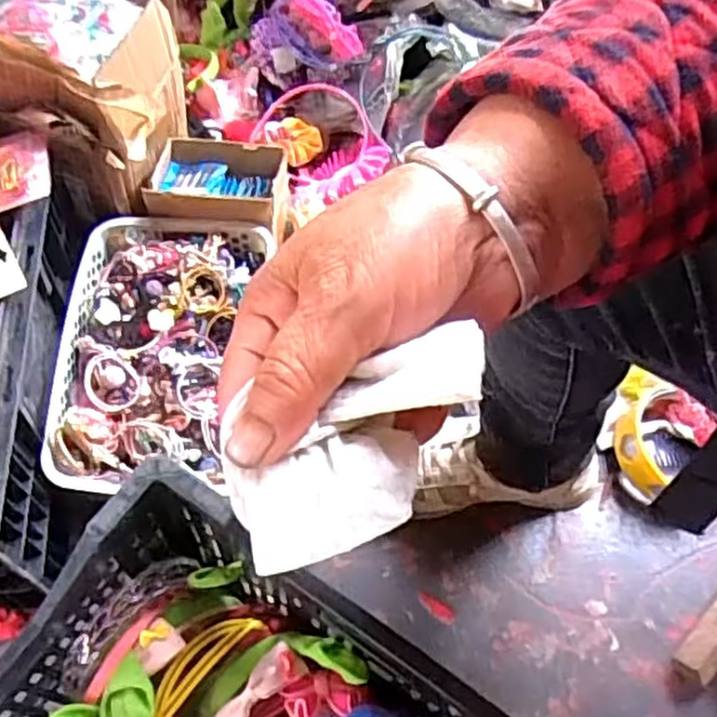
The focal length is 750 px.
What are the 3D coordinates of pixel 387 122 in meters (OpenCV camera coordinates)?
(0.032, -0.278, 0.884)

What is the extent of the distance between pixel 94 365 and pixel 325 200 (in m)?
0.340

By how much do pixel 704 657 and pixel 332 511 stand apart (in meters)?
0.588

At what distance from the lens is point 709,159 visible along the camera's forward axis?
253 millimetres

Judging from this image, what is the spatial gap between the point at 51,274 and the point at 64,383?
0.106m

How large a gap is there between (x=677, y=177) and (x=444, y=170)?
78 millimetres

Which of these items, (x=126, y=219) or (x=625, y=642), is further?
(x=126, y=219)

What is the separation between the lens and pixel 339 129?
0.918 meters

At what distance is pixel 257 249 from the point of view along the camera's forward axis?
0.783 meters

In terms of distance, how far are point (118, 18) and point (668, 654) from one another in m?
0.775

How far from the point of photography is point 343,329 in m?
0.208

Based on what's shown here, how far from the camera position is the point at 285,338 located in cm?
21.2

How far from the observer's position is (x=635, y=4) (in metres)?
0.253

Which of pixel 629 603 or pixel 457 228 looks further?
pixel 629 603

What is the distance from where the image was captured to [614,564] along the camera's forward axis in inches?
28.53

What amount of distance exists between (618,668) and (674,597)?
0.295 ft

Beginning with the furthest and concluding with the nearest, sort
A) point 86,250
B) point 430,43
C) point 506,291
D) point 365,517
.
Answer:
1. point 430,43
2. point 86,250
3. point 506,291
4. point 365,517

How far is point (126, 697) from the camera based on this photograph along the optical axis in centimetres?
47.9

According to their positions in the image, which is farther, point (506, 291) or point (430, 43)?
point (430, 43)

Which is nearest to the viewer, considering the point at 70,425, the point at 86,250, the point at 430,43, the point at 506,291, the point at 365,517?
the point at 365,517

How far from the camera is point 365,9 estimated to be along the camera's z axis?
0.928 meters

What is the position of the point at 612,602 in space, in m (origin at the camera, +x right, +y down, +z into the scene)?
(0.234, 0.226, 0.706)

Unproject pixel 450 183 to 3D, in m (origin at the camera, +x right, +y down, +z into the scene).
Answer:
(0.027, -0.052, 0.224)
